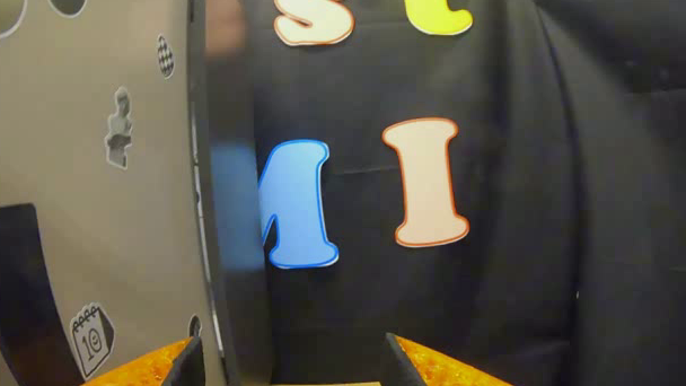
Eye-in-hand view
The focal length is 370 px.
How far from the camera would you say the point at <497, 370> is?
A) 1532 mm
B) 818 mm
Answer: B
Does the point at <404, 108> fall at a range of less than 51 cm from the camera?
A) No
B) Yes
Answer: A
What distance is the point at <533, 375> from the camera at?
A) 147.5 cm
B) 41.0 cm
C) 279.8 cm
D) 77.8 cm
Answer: D
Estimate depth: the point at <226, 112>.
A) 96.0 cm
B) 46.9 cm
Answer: B
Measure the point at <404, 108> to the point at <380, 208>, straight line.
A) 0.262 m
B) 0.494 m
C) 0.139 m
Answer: A
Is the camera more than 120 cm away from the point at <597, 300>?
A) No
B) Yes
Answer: A
